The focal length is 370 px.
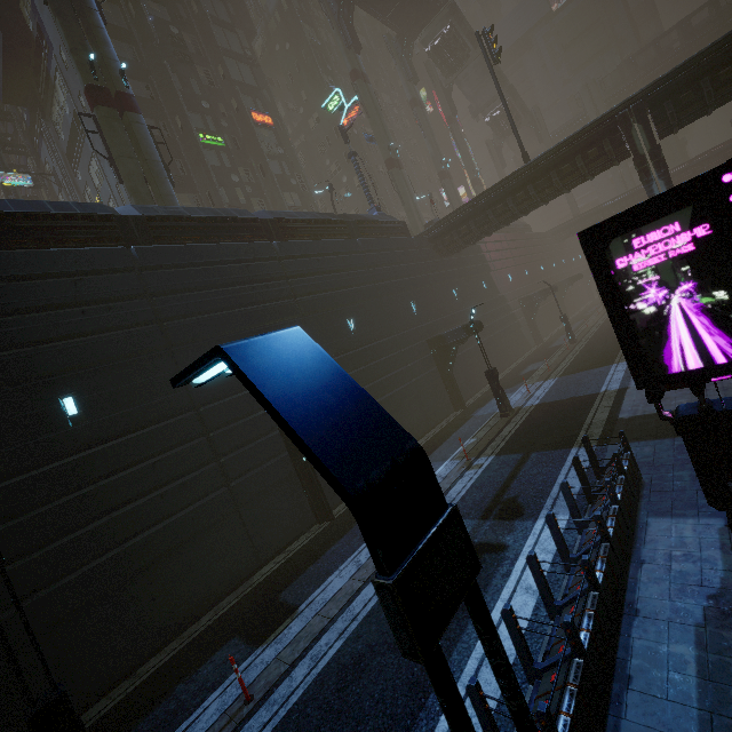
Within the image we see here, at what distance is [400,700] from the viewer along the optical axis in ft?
19.6

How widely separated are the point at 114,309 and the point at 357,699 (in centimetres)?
1205

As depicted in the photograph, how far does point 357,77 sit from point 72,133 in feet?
80.4

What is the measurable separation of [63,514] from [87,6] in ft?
79.2

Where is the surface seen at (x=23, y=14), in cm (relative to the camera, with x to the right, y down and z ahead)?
(-2344, -2407, 2505)

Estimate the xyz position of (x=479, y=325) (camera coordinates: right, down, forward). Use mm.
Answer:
(6467, -2307, 20797)

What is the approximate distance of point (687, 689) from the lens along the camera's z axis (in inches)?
182

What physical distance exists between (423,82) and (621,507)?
7577 cm

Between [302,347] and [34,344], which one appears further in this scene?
[34,344]

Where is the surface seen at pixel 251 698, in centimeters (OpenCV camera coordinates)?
(-227, 656, 723)

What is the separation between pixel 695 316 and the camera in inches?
244

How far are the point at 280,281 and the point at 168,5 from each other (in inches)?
1170

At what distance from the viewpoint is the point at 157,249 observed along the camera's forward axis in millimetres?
12992

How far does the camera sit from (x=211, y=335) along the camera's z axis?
1357cm

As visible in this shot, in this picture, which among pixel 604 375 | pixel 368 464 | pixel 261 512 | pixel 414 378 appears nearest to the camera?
pixel 368 464

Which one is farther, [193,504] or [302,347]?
[193,504]

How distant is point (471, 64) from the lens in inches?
1881

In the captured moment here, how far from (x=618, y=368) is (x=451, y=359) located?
28.1 ft

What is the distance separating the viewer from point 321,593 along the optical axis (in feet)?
32.2

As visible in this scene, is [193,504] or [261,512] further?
[261,512]

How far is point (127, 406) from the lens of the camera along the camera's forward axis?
11.3 m

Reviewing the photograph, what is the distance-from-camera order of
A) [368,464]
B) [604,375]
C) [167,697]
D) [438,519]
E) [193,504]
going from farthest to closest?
[604,375] > [193,504] > [167,697] > [438,519] > [368,464]

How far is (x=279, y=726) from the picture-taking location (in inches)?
252
